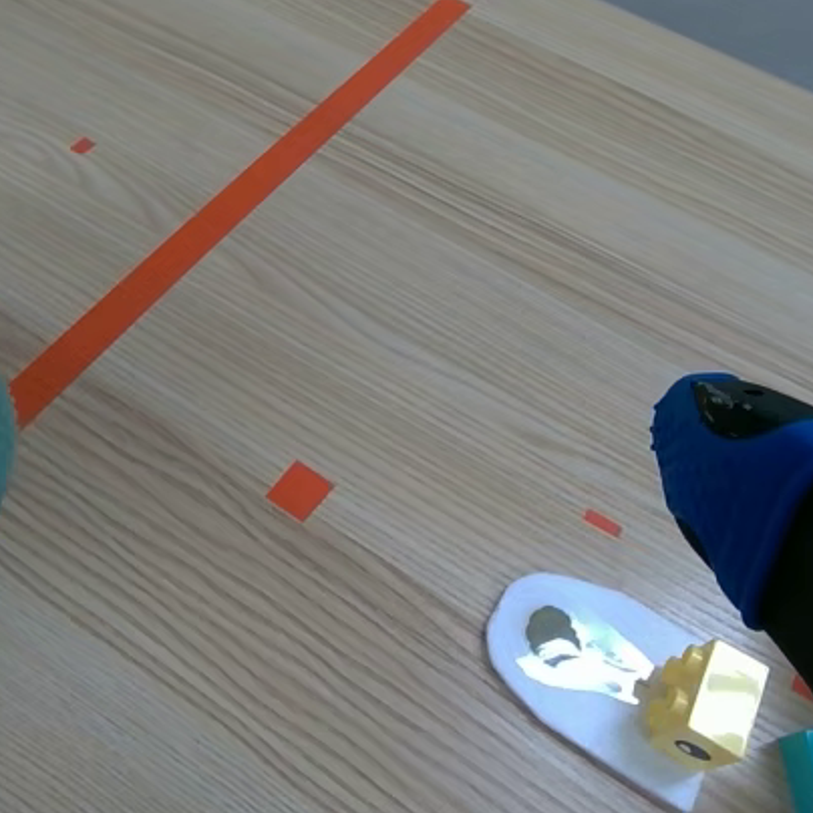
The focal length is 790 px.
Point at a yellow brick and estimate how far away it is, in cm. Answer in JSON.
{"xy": [699, 709], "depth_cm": 24.5}
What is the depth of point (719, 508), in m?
0.10
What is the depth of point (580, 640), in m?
0.29
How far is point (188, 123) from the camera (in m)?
0.41
